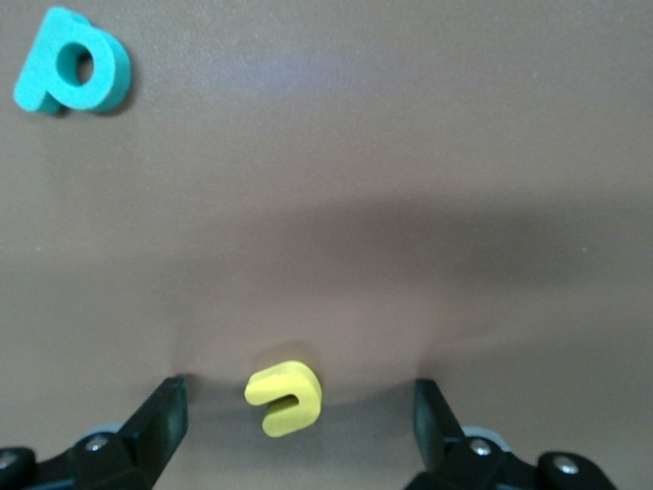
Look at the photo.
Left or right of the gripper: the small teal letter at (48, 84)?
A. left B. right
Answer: A
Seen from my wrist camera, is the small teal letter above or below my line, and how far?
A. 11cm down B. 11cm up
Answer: B
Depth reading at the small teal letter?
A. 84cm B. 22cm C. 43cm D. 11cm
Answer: D
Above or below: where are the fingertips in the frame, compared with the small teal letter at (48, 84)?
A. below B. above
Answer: A
